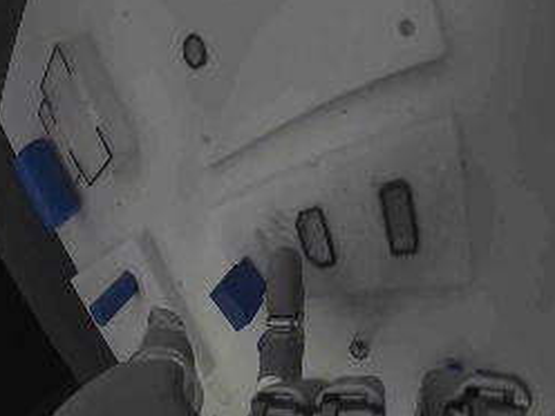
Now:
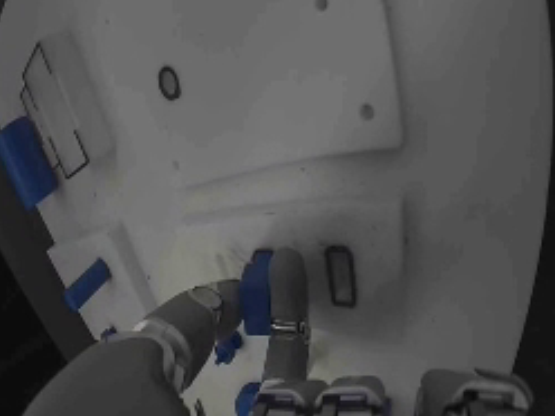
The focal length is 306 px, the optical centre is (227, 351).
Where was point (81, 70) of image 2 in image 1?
[99, 69]
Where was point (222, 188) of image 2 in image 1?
[257, 157]
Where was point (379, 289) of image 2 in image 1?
[442, 223]
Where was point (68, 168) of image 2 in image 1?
[90, 173]
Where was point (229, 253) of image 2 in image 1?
[270, 225]
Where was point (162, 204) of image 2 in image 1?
[191, 194]
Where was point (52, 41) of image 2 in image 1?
[70, 43]
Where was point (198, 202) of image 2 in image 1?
[231, 180]
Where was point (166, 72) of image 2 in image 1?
[191, 41]
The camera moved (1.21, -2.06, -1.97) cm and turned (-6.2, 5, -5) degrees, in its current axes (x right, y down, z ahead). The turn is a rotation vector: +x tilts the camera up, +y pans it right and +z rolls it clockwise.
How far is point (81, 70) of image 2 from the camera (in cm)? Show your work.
Match in image 1: (99, 69)
Lens distortion: too large to triangulate
Depth ≈ 13.9 cm
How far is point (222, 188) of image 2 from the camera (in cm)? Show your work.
Match in image 1: (257, 157)
Lens distortion: too large to triangulate
Depth ≈ 14.2 cm
